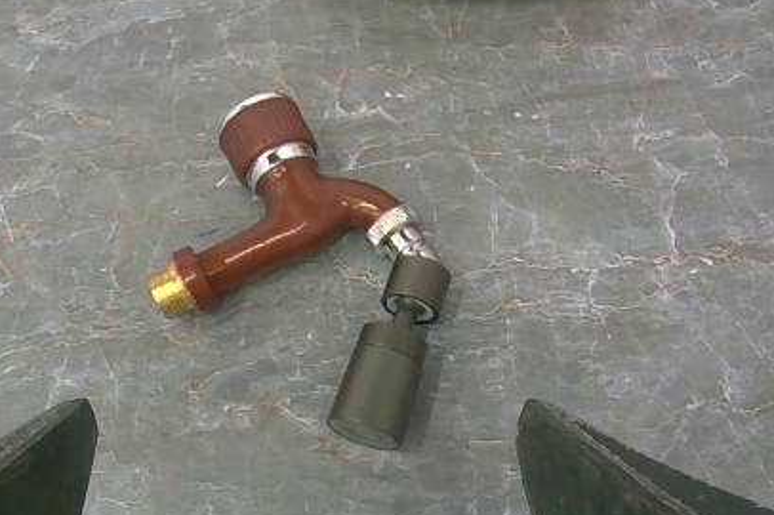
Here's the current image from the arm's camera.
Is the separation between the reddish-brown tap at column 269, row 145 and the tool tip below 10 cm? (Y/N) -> N
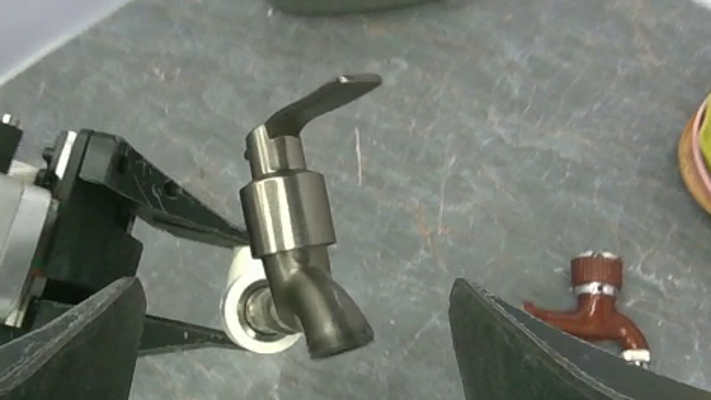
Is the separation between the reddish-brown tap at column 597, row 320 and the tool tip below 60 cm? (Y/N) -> Y
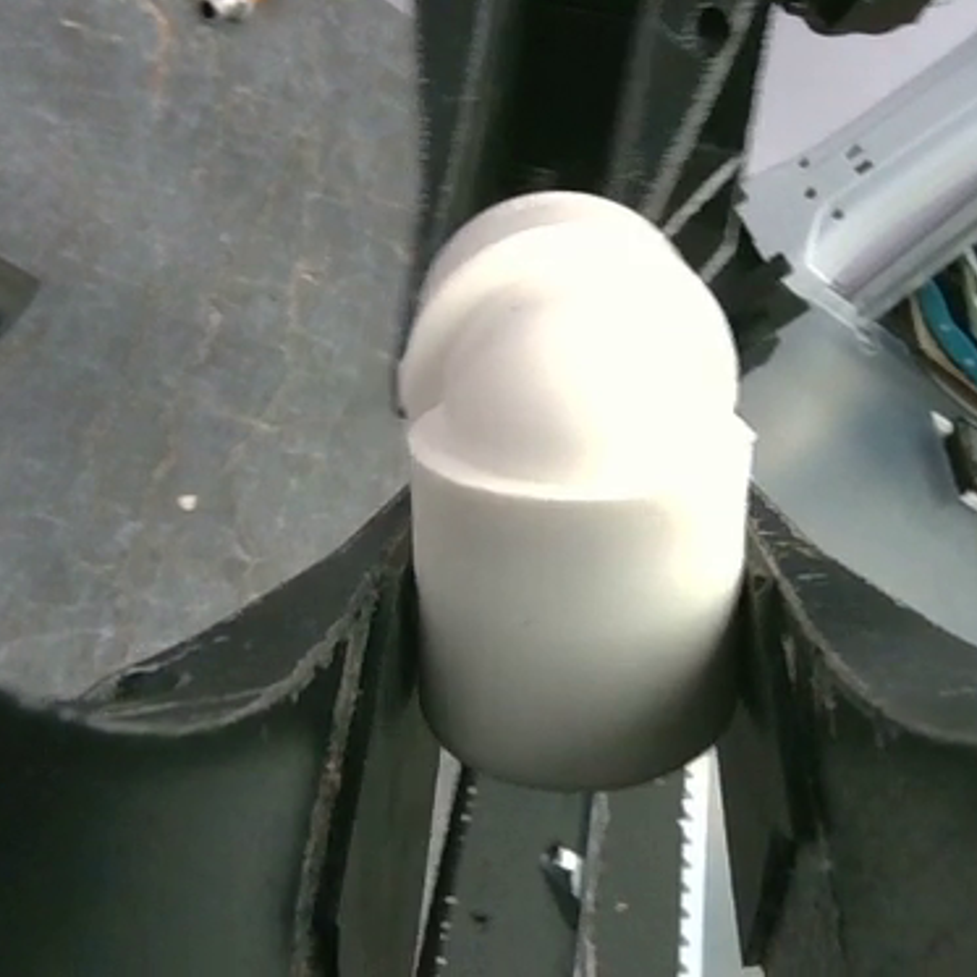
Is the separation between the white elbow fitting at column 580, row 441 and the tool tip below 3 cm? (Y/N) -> N
